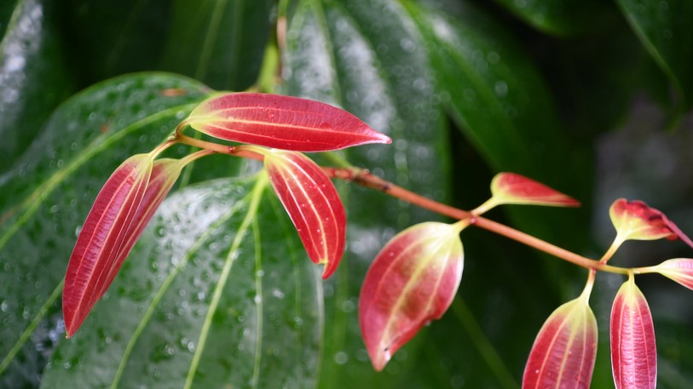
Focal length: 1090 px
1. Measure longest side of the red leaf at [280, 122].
approx. 5.2 cm
